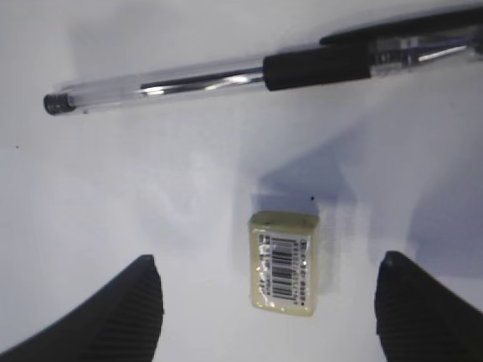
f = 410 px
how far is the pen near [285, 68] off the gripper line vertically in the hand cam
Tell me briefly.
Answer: 5.3 cm up in the wrist view.
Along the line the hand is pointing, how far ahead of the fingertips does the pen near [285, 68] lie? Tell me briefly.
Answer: It's 1.9 cm.
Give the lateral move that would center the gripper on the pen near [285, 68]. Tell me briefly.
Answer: About 0.6 cm right.
